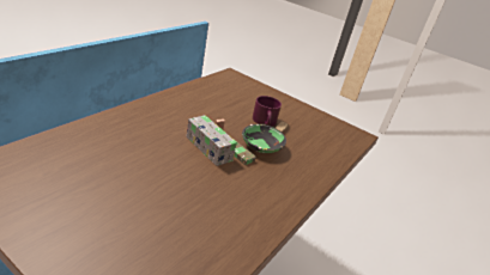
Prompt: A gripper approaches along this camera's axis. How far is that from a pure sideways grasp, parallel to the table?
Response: 32 deg

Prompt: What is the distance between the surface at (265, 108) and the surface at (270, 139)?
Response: 9.5 cm

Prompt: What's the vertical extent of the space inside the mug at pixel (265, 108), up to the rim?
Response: 5.8 cm

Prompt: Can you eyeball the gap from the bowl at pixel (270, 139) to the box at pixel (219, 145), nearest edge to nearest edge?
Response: 5.1 cm

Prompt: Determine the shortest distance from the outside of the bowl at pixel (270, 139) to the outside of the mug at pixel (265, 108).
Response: 1.8 cm

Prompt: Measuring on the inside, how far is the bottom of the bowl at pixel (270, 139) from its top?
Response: 2.8 cm

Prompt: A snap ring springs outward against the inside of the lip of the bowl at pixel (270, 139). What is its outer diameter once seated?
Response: 10.8 cm

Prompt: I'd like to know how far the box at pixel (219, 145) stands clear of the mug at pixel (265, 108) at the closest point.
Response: 16.8 cm

